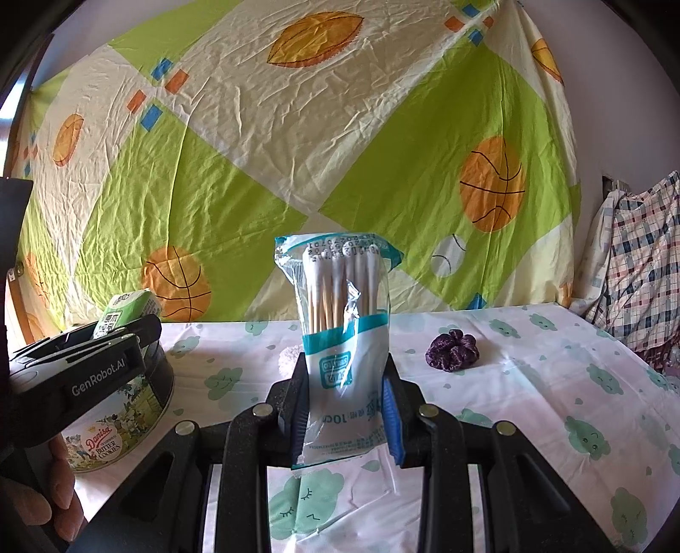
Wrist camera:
Looking at the point at 242,302 and the velvety purple scrunchie @ 452,346, the camera sits closer to the velvety purple scrunchie @ 452,346.
For the point at 504,459 versus the cloth-covered worktop @ 531,383, closer to the camera is the point at 504,459.
Of the point at 426,362 and the point at 483,261, the one with the larger depth is the point at 483,261.
Comparing how far the point at 449,229 and the point at 401,119 are from the camera, the nearer is the point at 401,119.
The point at 441,209 lies at roughly 373 mm from the camera.
